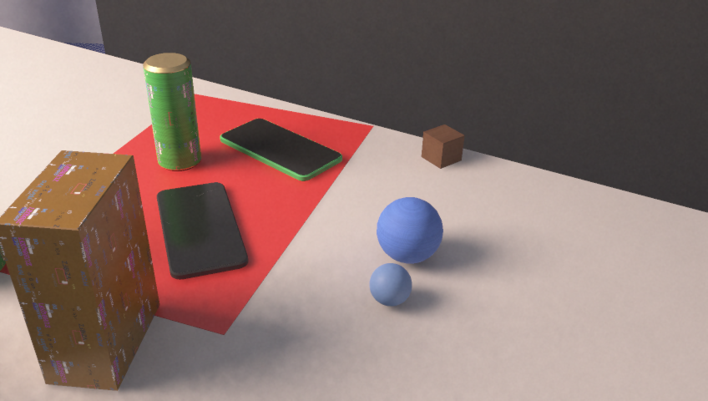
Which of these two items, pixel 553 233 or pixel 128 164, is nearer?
pixel 128 164

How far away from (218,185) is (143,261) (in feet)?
0.73

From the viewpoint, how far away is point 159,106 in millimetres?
784

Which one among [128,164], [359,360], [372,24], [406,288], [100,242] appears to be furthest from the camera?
[372,24]

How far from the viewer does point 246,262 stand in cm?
68.5

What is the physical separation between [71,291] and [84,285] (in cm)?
1.4

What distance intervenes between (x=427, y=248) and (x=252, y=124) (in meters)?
0.37

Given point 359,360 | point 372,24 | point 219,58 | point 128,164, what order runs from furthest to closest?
point 219,58
point 372,24
point 359,360
point 128,164

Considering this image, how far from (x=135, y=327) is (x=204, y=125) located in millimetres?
416

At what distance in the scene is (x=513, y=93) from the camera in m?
1.18

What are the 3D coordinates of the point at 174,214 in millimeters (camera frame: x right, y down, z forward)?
(-196, 15, 745)

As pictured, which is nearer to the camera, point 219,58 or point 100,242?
point 100,242

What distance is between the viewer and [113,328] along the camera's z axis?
53.2 centimetres

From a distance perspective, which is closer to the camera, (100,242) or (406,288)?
(100,242)

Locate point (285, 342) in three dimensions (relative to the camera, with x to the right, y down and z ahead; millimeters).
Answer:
(-60, 124, 602)

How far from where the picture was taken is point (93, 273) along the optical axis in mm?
491

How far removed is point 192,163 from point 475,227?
0.35m

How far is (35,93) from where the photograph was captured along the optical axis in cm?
101.1

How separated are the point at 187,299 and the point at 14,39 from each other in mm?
792

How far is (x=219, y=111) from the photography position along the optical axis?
0.97m

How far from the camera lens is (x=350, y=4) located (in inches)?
49.24

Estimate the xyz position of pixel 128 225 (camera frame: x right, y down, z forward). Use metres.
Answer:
(-0.180, 0.020, 0.547)

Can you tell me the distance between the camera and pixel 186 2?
56.44 inches
